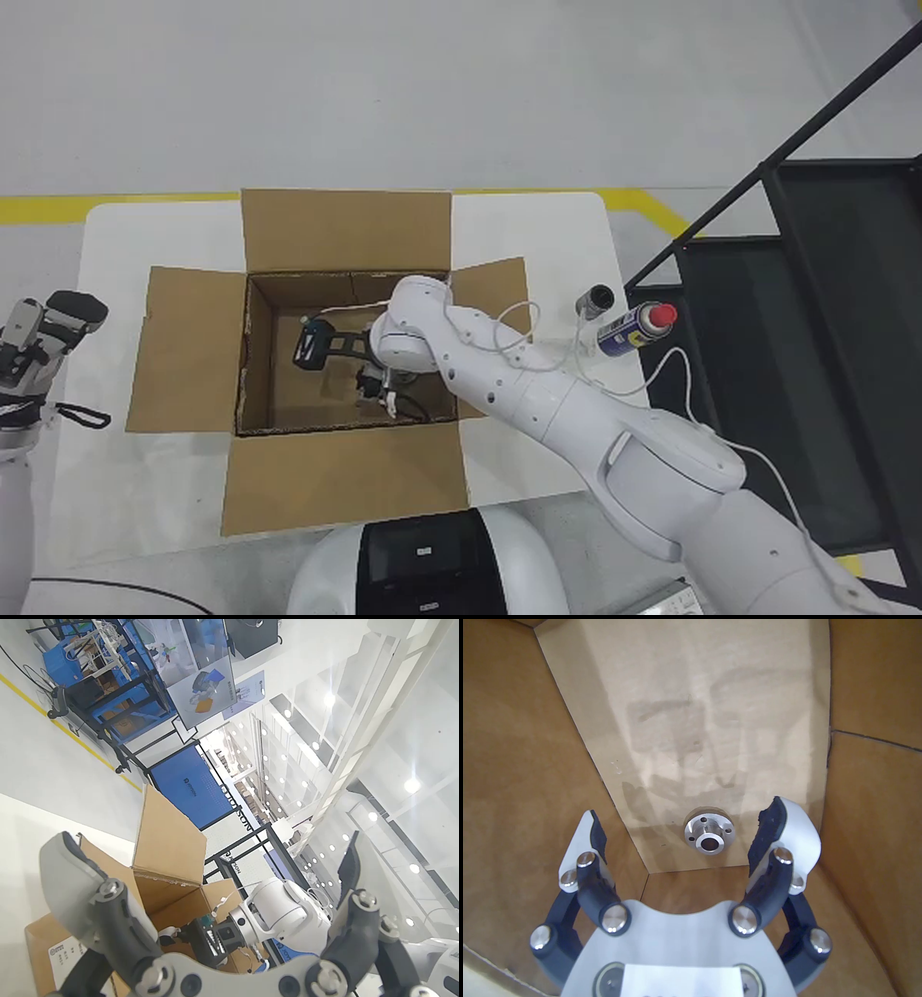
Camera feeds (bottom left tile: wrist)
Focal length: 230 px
Of the spot at <369, 646> and the box near <168, 836>, the one nearer the lens is the box near <168, 836>.
The spot at <370, 649> lies at roughly 3.95 m from the camera.
A straight line from the spot at <62, 940> to the box near <168, 836> would be 0.19 m long.
Measured from the camera, the spot at <276, 758> is 6.57 m away.
The distance between the lens and the spot at <52, 683> is 2.42 m.
